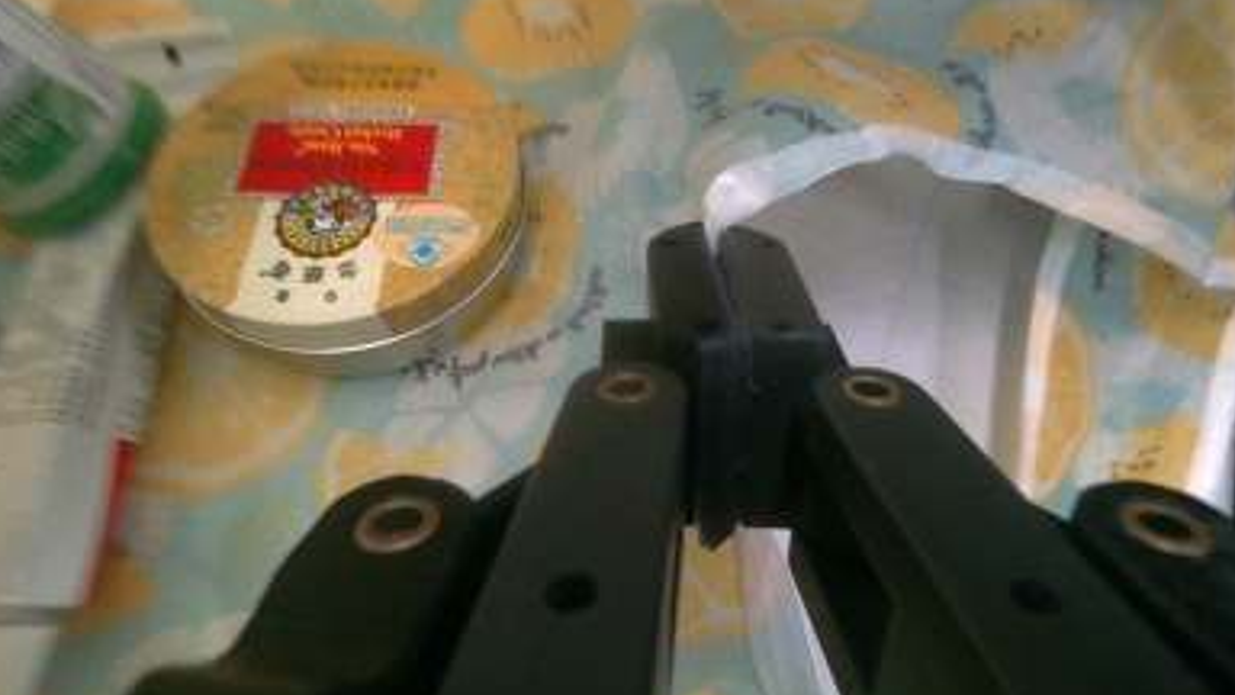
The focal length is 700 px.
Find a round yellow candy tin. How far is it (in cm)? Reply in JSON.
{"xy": [339, 194], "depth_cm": 13.4}
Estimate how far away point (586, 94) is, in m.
0.181
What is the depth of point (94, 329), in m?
0.132
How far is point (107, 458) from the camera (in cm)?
12.9
